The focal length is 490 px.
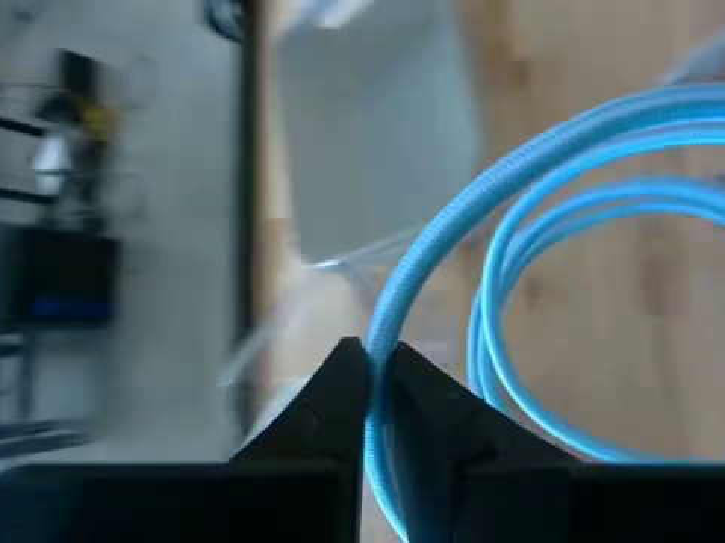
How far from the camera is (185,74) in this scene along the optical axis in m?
2.456

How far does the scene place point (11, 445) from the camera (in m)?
2.561

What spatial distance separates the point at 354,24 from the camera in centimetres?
38.3

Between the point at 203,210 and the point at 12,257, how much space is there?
1.002 meters

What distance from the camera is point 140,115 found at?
269.2cm

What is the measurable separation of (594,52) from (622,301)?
0.157m

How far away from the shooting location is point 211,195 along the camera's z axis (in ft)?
7.124

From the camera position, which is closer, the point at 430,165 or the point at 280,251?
the point at 430,165

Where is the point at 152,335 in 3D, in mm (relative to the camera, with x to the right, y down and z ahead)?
(-1024, 309, 2310)

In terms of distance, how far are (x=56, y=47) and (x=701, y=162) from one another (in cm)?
451.7

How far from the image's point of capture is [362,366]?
0.092 meters

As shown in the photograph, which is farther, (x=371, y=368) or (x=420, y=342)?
(x=420, y=342)

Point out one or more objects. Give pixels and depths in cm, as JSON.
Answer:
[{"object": "blue coil", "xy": [374, 351], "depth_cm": 9.9}]

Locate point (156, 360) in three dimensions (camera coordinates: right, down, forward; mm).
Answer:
(-977, 423, 2251)

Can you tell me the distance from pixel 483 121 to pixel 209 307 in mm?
1877

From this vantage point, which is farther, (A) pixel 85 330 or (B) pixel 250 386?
(A) pixel 85 330

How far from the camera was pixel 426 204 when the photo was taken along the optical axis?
1.236ft

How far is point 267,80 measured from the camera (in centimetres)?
51.3
